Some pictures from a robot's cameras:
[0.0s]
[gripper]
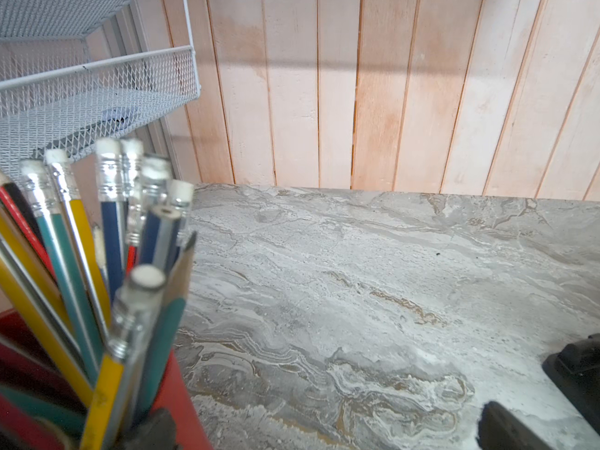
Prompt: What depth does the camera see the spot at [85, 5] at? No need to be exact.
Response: The z-distance from the camera to the spot at [85, 5] is 12 inches.

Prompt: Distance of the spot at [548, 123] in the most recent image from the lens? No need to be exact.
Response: The distance between the lens and the spot at [548, 123] in the most recent image is 16 inches.

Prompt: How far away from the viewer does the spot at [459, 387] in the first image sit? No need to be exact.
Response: The spot at [459, 387] in the first image has a depth from the camera of 8 inches.

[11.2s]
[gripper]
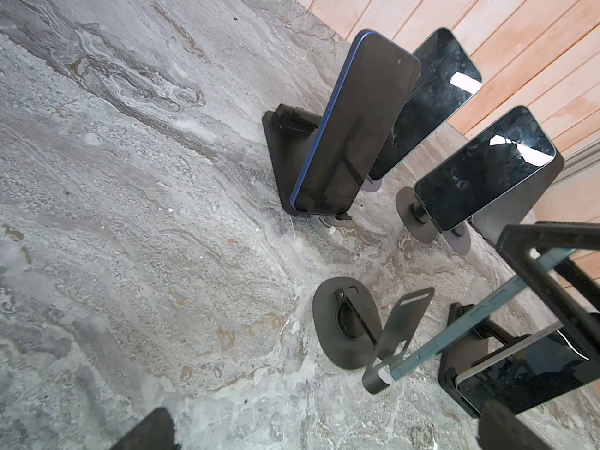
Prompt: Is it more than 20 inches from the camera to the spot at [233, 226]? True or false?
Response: false

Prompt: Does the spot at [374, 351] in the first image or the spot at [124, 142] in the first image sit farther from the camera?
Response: Comparing the spot at [124, 142] in the first image and the spot at [374, 351] in the first image, the more distant object is the spot at [374, 351] in the first image.

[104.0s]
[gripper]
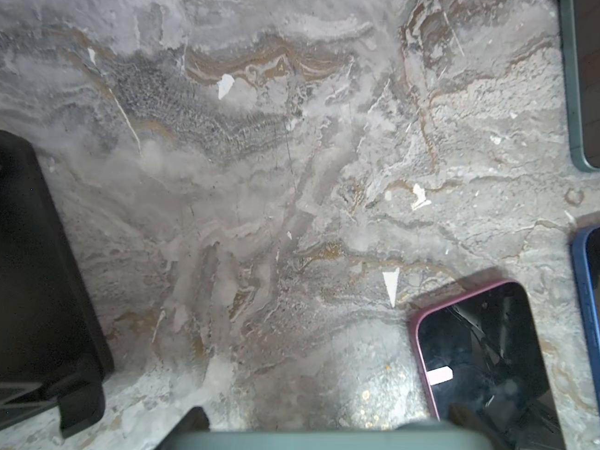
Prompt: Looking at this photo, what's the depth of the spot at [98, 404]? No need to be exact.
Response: The distance from the camera to the spot at [98, 404] comes out to 5 inches.

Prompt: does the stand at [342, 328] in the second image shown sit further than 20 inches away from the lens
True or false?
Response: false

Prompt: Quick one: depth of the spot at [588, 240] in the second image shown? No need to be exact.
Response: The distance from the camera to the spot at [588, 240] in the second image shown is 5 inches.

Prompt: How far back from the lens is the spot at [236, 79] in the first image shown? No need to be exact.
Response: By my estimate, the spot at [236, 79] in the first image shown is 18 inches from the camera.

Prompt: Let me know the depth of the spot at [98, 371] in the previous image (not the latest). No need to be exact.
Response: Relative to the camera, the spot at [98, 371] in the previous image (not the latest) sits at a depth of 7 inches.

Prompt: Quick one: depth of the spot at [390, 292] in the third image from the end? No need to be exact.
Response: Relative to the camera, the spot at [390, 292] in the third image from the end sits at a depth of 11 inches.

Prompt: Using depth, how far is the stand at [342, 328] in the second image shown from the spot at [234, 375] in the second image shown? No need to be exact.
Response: The distance of the stand at [342, 328] in the second image shown from the spot at [234, 375] in the second image shown is about 4 inches.

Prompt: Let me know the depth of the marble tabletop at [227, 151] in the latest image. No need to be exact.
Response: In camera coordinates, the marble tabletop at [227, 151] in the latest image has a depth of 7 inches.

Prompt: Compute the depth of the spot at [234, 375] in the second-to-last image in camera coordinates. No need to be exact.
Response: The spot at [234, 375] in the second-to-last image has a depth from the camera of 9 inches.

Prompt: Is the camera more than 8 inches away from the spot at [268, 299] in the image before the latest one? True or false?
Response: true

